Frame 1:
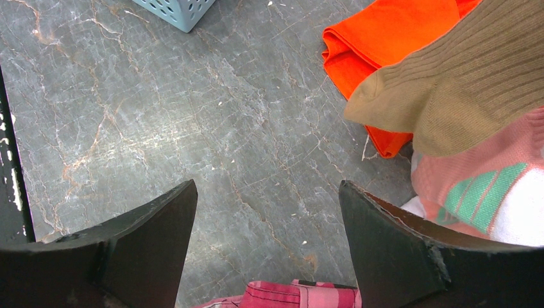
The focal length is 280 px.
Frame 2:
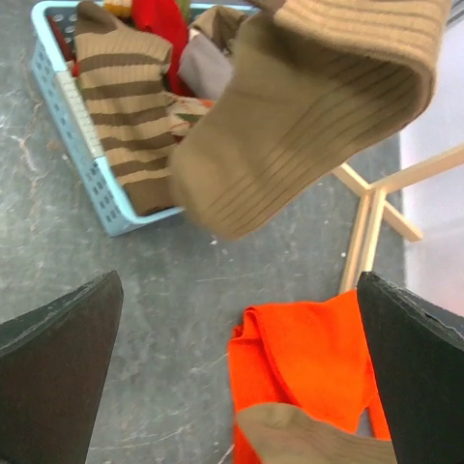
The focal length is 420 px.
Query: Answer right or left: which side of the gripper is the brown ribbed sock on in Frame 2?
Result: Left.
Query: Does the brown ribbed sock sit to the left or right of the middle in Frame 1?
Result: Right.
